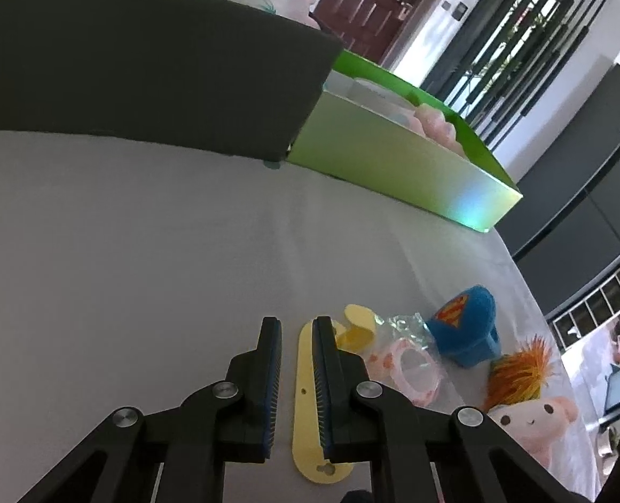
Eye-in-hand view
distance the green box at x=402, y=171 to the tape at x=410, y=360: 18cm
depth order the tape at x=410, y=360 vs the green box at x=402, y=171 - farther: the green box
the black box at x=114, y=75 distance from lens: 15cm
